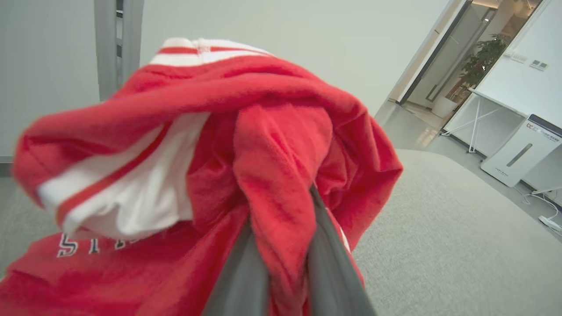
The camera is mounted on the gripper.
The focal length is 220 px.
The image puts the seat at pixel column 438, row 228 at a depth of 0.316 m.
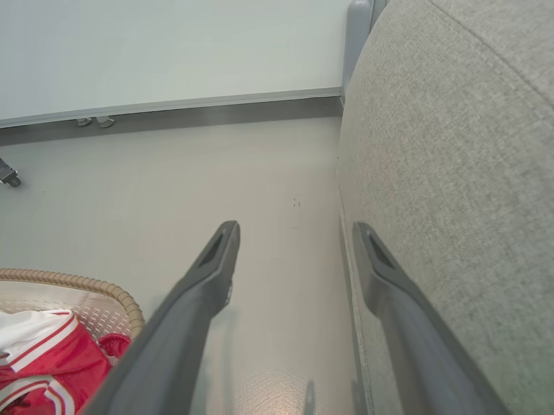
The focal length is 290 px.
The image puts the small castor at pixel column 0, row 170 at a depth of 0.557 m.
